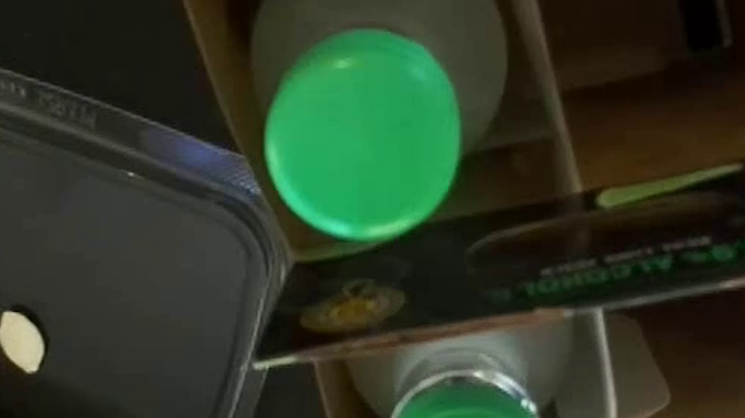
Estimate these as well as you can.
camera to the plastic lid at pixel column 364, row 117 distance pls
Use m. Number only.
0.145
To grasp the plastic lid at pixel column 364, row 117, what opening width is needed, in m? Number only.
0.025
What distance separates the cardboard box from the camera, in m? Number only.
0.195
